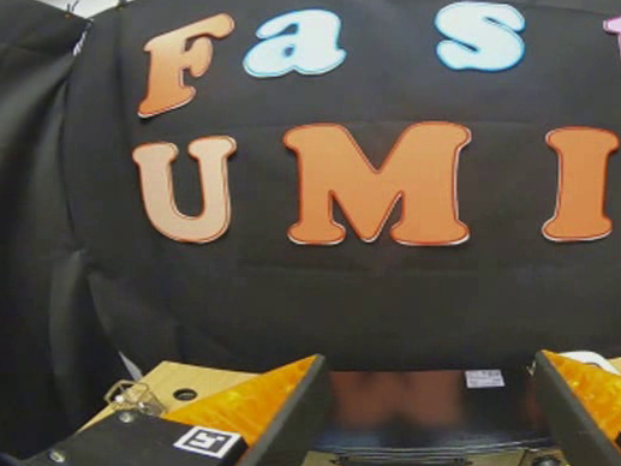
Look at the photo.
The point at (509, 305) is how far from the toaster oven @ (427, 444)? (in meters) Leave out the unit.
0.526

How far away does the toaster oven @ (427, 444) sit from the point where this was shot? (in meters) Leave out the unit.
0.412

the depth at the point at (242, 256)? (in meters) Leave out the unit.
0.982

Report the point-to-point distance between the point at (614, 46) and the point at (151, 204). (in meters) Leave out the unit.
1.271

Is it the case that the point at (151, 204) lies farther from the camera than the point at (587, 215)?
Yes.

